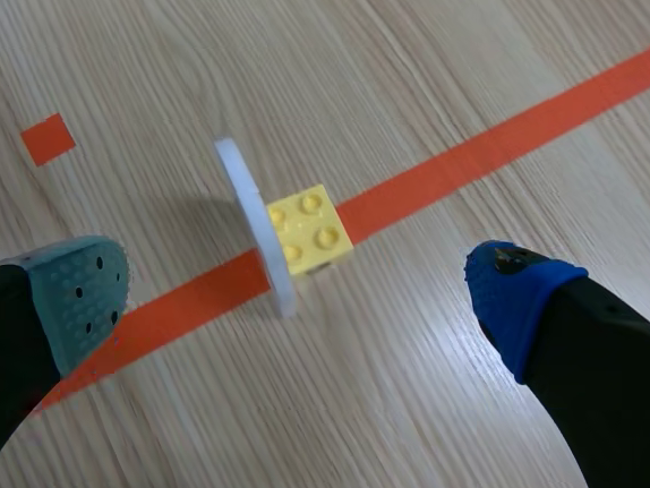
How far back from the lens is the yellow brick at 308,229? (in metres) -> 0.189 m.
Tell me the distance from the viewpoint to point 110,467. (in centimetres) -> Somewhere near 18.4 cm.
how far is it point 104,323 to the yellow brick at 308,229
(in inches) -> My estimate is 3.9 in.
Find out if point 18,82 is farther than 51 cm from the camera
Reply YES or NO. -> NO
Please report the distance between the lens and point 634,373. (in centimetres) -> Close to 6.6 cm.
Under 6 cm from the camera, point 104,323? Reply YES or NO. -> NO
